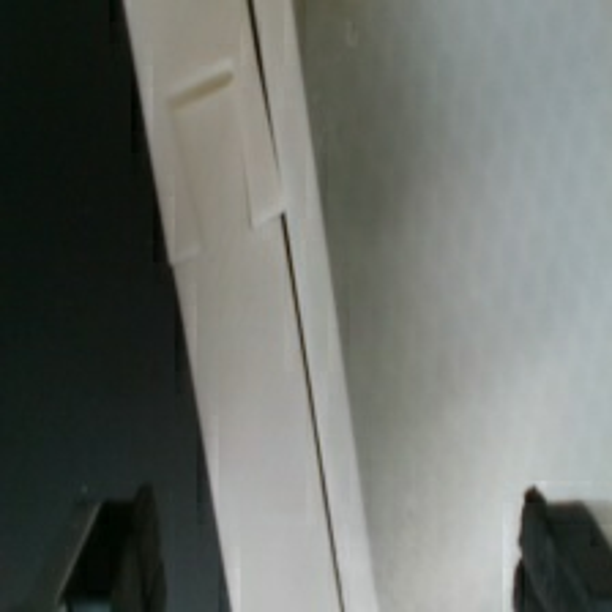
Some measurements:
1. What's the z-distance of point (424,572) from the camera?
0.116 meters
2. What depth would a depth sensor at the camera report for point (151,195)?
0.108 meters
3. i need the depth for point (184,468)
0.114 meters
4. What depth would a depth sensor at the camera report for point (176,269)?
0.081 meters
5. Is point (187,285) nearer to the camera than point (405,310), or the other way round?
point (187,285)
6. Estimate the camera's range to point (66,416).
0.112 meters
